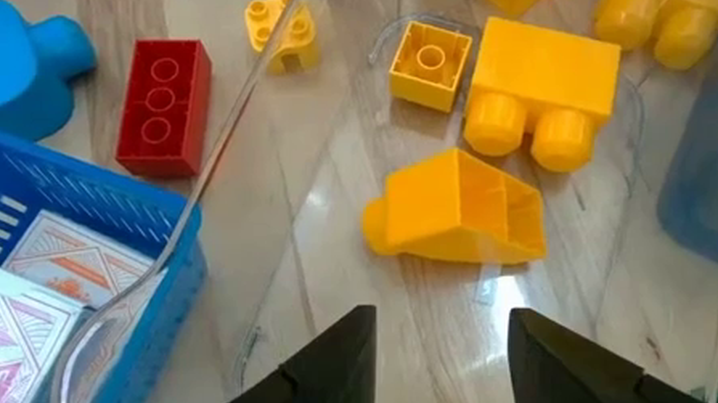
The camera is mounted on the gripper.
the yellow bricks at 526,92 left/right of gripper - Right.
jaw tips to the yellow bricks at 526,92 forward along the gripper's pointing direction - 145 mm.
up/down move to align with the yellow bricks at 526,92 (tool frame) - 36 mm up.
